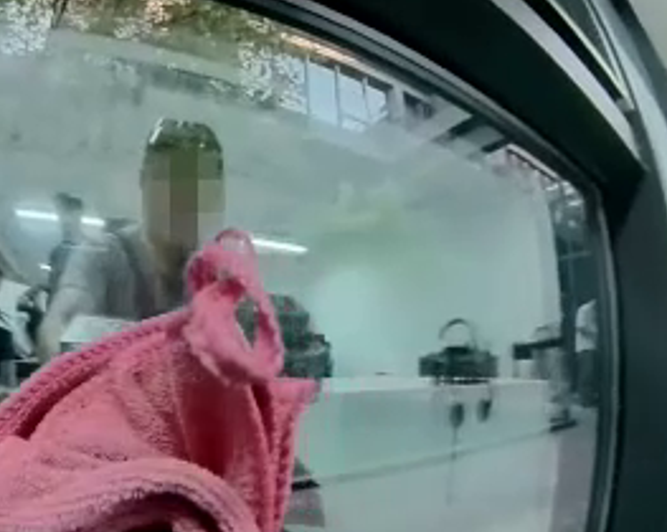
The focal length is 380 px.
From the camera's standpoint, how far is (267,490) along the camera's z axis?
0.265 feet

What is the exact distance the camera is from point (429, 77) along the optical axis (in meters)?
0.361

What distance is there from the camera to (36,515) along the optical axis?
0.048 metres

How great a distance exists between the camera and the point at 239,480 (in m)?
0.080

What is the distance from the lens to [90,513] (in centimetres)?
5.4

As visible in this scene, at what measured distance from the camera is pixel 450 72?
14.05 inches

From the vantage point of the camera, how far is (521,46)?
0.324 m

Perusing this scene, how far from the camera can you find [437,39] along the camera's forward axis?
31.9cm
